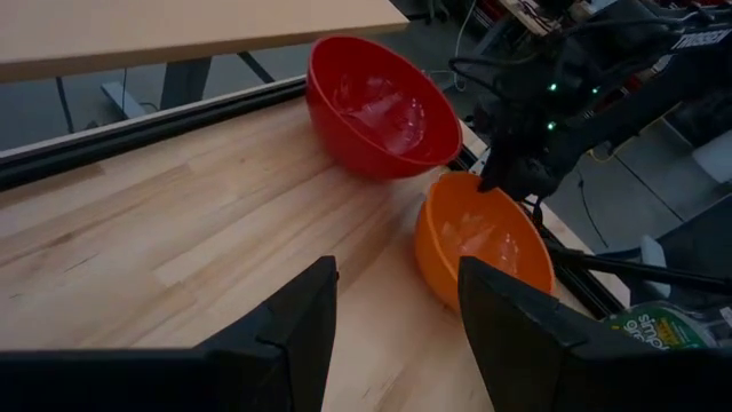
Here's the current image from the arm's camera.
(1) Which one is less deep in the scene, the orange bowl at x=480, y=246 or pixel x=153, y=228? Tell me briefly.
Solution: I'd say pixel x=153, y=228.
(2) Which one is less deep in the scene, pixel x=543, y=343 or pixel x=411, y=369? Tell me briefly.
Solution: I'd say pixel x=543, y=343.
(3) Which one is less deep in the scene, pixel x=701, y=150 or pixel x=300, y=129? Tell me briefly.
Solution: I'd say pixel x=300, y=129.
(4) Which one is less deep in the scene, pixel x=236, y=188 or pixel x=670, y=179? Tell me briefly.
Solution: I'd say pixel x=236, y=188.
(5) Measure how far pixel x=153, y=228 and the orange bowl at x=480, y=246 are from each other. No need to be exact. Tell me briefly.
Solution: I get 17 inches.
(6) Distance, pixel x=236, y=188 to pixel x=411, y=369? No need to be exact. Tell me briefly.
Solution: Best guess: 12 inches.
(7) Pixel x=670, y=179 to pixel x=701, y=150, how far? No need to be exact. Tell me briefly.
Solution: It's about 19 inches.
(8) If you stretched a string from pixel x=543, y=343 straight to pixel x=300, y=129, how long would it be? No need to be exact. Tell me briefly.
Solution: That's roughly 21 inches.
